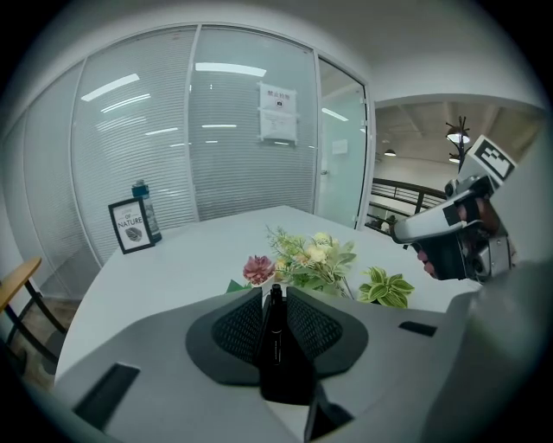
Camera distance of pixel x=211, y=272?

31 cm

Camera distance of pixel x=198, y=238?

48 cm

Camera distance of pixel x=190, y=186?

78 cm

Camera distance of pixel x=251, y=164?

93 cm

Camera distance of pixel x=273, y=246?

30 cm

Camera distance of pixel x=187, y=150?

70 cm

